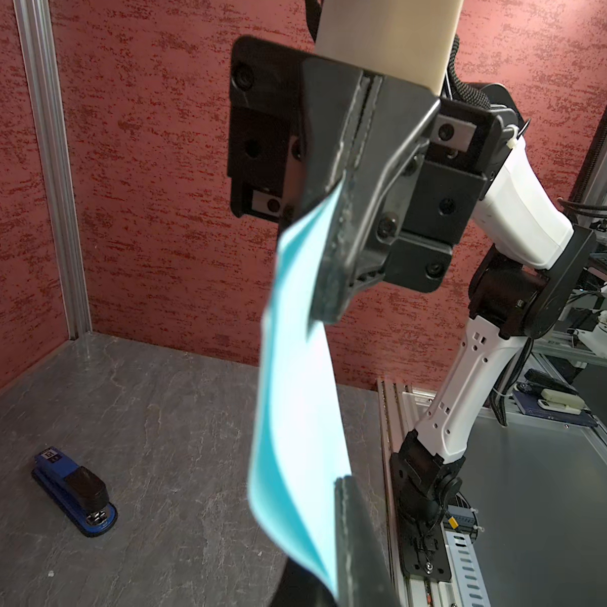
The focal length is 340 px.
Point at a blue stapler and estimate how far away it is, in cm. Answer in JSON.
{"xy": [73, 485], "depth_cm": 45.6}
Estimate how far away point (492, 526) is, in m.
0.573
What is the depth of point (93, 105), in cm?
64.6
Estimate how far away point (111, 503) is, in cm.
48.5
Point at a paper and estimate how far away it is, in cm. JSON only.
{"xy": [292, 513], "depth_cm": 6.2}
